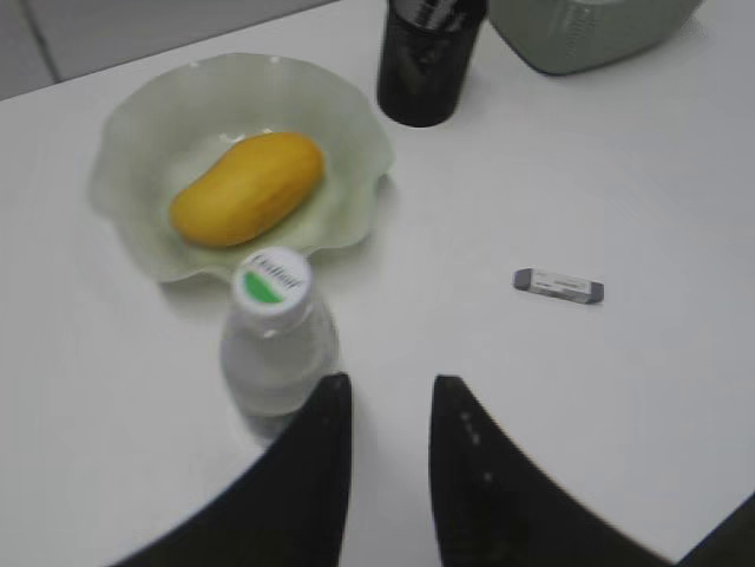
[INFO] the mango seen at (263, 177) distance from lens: 41.5 cm
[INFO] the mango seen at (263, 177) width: 6.1 cm
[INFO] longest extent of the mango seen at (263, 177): 11.7 cm
